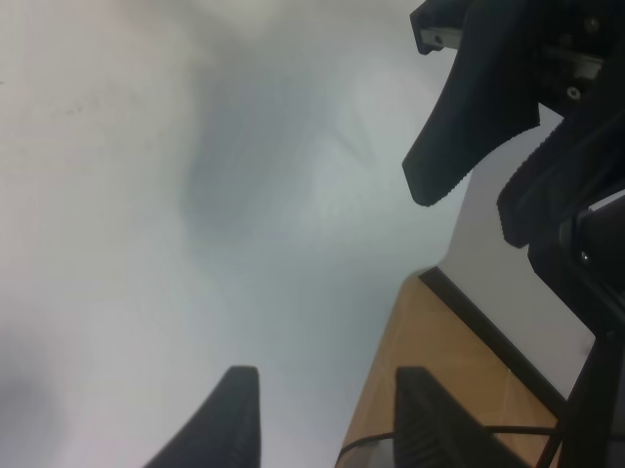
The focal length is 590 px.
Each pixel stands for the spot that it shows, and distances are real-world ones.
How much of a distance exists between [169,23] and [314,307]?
17.3 centimetres

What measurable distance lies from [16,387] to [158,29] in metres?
0.202

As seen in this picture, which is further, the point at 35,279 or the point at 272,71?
the point at 272,71

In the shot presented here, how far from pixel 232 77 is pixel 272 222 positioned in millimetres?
92

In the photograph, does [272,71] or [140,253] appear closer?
[140,253]

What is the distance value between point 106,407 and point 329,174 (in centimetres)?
19.5

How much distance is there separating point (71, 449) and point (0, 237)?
8.0 centimetres

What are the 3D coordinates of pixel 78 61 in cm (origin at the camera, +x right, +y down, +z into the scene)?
(-10.9, -8.0, 27.3)

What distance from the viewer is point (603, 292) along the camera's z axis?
42.3cm

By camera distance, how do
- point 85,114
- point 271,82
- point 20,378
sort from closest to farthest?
point 20,378
point 85,114
point 271,82

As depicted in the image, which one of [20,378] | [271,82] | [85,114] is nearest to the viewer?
[20,378]

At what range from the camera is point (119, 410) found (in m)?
0.217

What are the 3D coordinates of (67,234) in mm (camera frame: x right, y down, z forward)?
(-97, -1, 233)

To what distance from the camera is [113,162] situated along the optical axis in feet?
0.858

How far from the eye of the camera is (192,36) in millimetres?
332

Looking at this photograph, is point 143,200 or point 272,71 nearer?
point 143,200

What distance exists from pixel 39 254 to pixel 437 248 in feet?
0.848

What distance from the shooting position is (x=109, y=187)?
254 millimetres

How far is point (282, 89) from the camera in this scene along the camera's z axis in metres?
0.364

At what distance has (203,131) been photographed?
305 mm

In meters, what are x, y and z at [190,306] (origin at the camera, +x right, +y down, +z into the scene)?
(-0.055, 0.030, 0.256)

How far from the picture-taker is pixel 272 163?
0.330m

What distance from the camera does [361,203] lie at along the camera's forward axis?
36.8 cm
